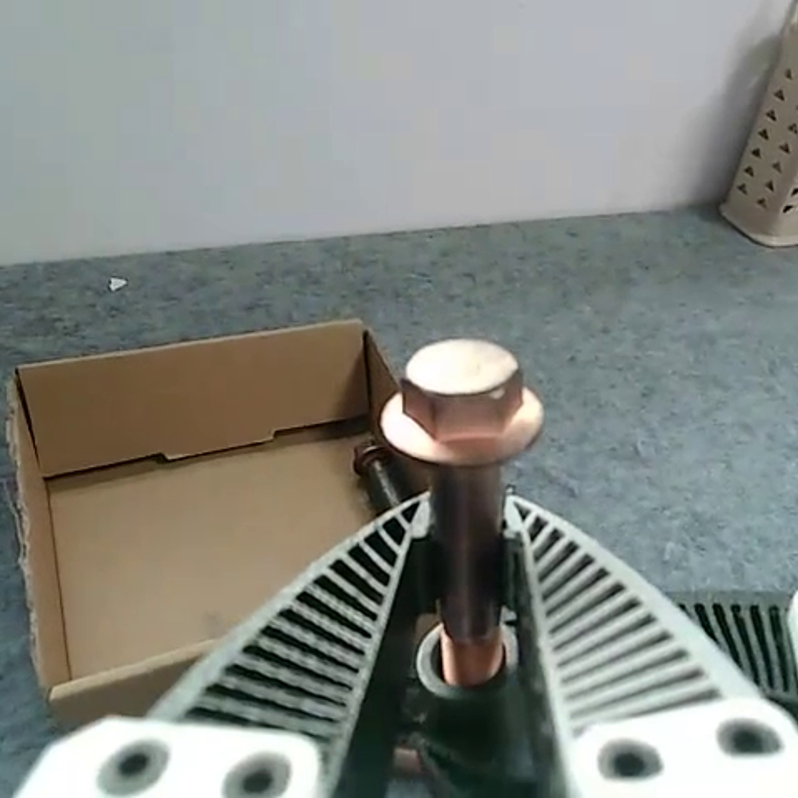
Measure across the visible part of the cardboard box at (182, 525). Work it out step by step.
Real size ≈ 14.2 cm
Edges: (20, 548), (366, 500)
Apparent size = sqrt((366 - 20)^2 + (548 - 500)^2) = 349 px
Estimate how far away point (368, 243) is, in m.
0.52
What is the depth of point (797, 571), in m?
0.37
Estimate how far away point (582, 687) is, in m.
0.09
